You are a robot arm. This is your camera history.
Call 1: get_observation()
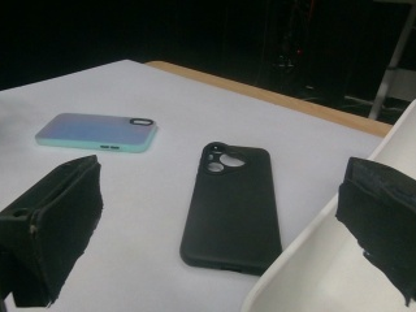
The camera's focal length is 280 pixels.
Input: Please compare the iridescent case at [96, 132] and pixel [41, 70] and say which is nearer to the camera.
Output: the iridescent case at [96, 132]
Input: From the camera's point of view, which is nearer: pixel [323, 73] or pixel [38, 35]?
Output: pixel [38, 35]
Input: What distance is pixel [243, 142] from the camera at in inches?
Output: about 14.3 inches
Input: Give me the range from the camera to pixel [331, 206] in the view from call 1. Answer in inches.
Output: about 5.3 inches
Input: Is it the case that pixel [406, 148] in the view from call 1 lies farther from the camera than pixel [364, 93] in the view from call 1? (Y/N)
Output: N
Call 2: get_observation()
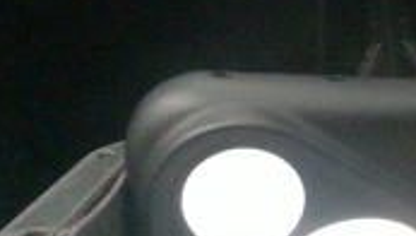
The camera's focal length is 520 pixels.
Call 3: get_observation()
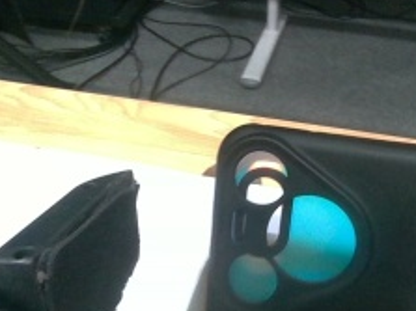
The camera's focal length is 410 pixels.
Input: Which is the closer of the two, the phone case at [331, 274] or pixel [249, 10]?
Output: the phone case at [331, 274]
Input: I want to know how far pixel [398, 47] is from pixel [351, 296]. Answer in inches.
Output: about 65.5 inches
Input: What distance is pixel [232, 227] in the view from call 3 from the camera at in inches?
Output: about 5.3 inches
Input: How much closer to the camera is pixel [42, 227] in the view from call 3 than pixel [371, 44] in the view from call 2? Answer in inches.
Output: 59.0 inches
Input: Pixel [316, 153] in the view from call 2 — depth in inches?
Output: about 2.9 inches
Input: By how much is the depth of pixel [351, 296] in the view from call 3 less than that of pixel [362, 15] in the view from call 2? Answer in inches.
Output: 57.5 inches
